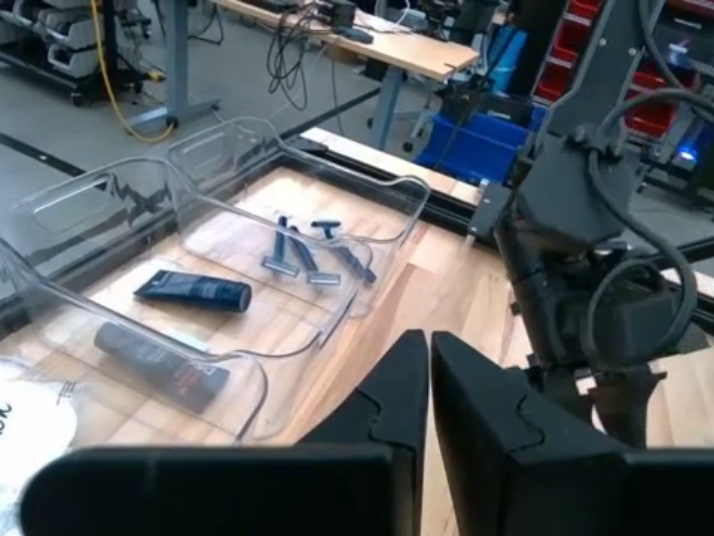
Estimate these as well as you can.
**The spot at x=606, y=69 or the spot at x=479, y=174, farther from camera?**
spot at x=479, y=174

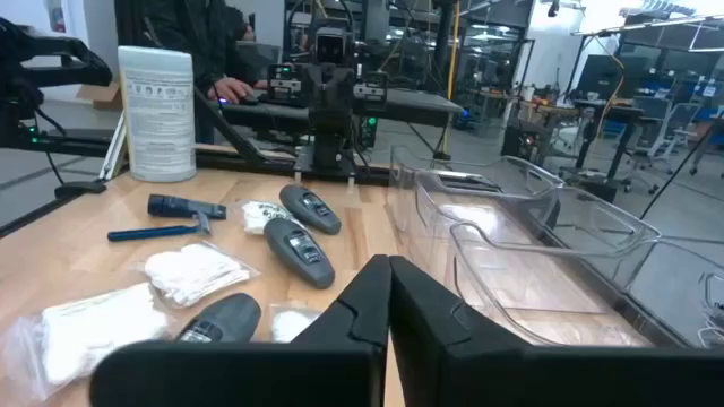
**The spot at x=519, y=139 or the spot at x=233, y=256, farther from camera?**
spot at x=519, y=139

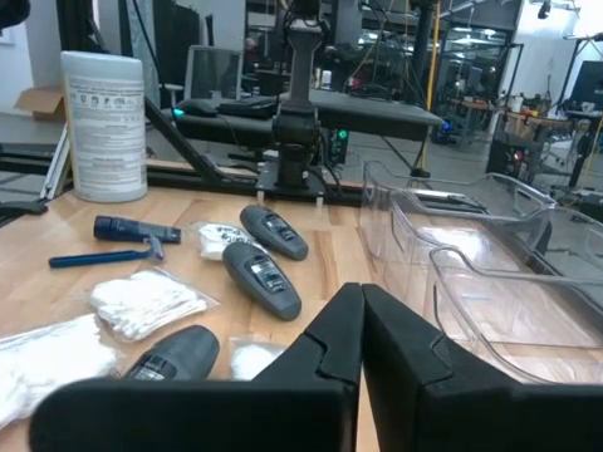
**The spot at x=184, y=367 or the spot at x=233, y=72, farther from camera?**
spot at x=233, y=72

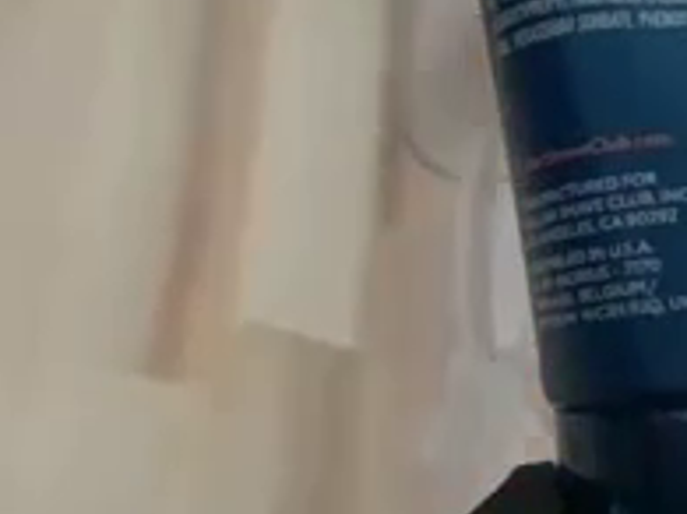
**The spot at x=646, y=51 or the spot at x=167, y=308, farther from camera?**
spot at x=167, y=308

